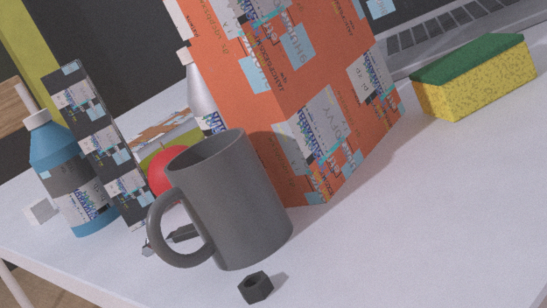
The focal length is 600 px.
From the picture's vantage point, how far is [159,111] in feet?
4.33

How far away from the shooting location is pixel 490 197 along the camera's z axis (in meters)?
0.36

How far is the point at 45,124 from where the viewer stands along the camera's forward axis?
2.200 feet

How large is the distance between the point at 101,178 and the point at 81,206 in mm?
88

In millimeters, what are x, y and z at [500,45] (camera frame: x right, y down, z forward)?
(187, -90, 492)

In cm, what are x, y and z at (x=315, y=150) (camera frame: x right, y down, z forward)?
(3.3, -0.3, 46.6)

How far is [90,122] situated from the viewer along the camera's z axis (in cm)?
59.5

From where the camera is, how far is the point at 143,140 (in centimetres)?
91.3

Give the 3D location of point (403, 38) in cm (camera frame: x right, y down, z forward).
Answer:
(17.8, -15.8, 81.4)

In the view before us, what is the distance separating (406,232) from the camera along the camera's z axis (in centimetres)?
37.3

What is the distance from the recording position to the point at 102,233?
671 mm

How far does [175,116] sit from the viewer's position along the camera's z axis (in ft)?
3.21

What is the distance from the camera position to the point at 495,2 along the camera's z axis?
761mm
